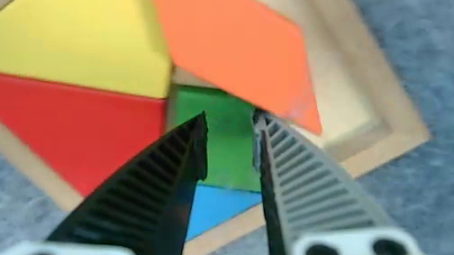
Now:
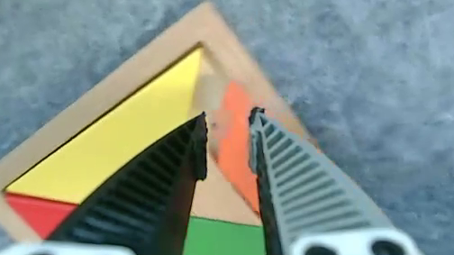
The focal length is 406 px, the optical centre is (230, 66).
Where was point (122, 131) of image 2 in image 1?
out of view
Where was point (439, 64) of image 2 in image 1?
out of view
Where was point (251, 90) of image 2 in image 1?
out of view
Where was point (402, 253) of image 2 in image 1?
on the gripper
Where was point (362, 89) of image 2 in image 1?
out of view
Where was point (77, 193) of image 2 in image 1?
[40, 66]
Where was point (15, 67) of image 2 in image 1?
out of view
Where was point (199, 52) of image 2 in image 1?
out of view
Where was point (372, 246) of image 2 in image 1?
on the gripper
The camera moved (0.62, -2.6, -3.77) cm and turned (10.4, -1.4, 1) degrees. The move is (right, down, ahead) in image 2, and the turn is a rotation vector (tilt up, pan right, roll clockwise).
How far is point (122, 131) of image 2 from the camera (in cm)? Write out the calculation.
In image 1: out of view, so can't triangulate
Depth ≈ 15.0 cm
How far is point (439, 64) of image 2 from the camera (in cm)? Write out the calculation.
In image 1: out of view, so can't triangulate
Depth ≈ 14.5 cm
